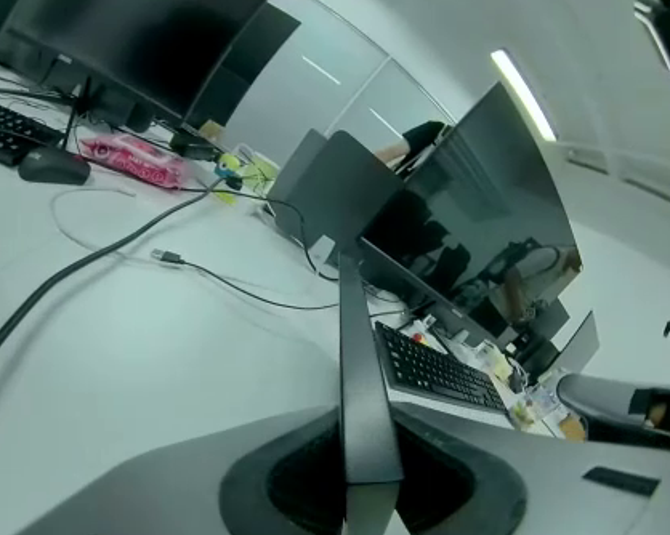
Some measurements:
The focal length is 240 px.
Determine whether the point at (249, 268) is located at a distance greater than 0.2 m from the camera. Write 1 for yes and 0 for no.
1
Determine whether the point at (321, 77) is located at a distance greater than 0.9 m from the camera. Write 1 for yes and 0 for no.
1
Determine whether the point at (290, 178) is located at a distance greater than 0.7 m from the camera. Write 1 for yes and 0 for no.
0
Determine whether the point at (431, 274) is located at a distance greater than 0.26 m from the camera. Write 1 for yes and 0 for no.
1
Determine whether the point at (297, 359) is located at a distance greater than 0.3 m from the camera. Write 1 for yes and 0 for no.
0
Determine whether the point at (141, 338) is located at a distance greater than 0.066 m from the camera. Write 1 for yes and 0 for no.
1
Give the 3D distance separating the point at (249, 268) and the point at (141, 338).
0.190 m
